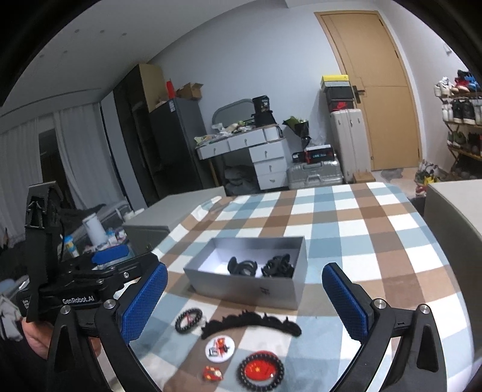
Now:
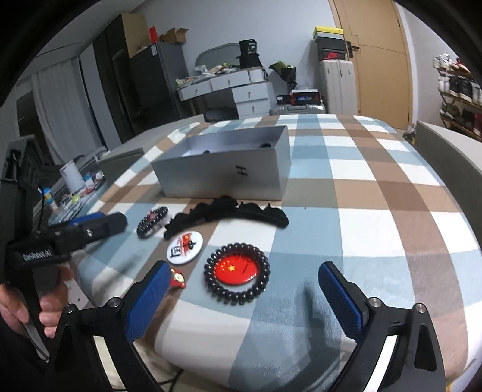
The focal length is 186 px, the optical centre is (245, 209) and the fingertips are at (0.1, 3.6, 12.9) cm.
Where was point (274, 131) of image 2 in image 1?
[293, 241]
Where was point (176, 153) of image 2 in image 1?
[204, 254]
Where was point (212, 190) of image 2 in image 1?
[240, 296]
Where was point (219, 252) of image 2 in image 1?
[248, 359]
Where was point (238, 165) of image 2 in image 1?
[262, 287]
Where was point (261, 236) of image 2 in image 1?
[280, 343]
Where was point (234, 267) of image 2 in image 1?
[259, 368]
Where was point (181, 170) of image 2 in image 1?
[212, 281]
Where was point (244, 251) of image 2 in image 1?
[267, 358]
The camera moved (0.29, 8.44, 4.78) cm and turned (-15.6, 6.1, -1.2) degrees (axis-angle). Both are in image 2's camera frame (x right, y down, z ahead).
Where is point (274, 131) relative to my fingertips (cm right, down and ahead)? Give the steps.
Same point in image 1: (293, 241)
Lens distortion: too large to triangulate
Estimated depth ≈ 25.2 cm
Right of the camera ≈ 4.2 cm
Down from the camera ≈ -11.3 cm
From the fingertips = (right, down, depth) − fingertips = (4.2, -11.3, 25.2) − (0.1, 3.6, 12.9) = (4.1, -14.9, 12.3) cm
Between the fingers? no
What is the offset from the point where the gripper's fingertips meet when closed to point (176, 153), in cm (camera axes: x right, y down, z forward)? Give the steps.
Same point in image 1: (204, 254)
Lens distortion: too large to triangulate
Estimated depth ≈ 28.7 cm
Right of the camera ≈ -11.7 cm
Down from the camera ≈ -9.4 cm
From the fingertips = (right, down, depth) − fingertips = (-11.7, -9.4, 28.7) − (0.1, 3.6, 12.9) = (-11.8, -13.0, 15.8) cm
Between the fingers? no
